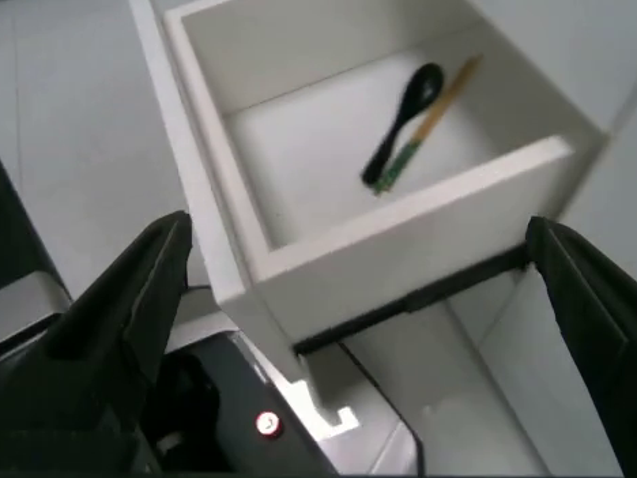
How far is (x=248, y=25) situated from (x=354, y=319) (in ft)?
1.056

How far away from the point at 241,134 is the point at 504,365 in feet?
1.377

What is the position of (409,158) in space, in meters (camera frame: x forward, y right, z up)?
(0.496, 0.101, 0.090)

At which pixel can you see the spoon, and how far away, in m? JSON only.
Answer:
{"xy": [406, 105], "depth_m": 0.502}

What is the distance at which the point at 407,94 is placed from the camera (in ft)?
1.656

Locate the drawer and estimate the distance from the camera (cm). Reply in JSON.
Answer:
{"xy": [413, 228], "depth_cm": 30.7}

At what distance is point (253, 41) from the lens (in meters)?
0.484

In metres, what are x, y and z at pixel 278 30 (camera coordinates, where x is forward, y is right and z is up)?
(0.485, -0.043, 0.226)

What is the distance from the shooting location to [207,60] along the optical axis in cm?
47.6

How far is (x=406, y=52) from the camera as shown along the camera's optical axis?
56.4cm

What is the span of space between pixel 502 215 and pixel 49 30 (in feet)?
4.615

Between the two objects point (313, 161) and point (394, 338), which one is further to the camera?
point (394, 338)

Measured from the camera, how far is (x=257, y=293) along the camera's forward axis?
296mm

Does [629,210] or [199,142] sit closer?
[629,210]

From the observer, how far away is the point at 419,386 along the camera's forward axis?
0.808 metres

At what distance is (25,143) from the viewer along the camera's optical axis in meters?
1.003

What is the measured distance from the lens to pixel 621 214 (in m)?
0.261

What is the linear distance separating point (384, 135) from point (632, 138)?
308 mm

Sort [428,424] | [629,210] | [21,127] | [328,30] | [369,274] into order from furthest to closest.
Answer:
1. [21,127]
2. [428,424]
3. [328,30]
4. [369,274]
5. [629,210]
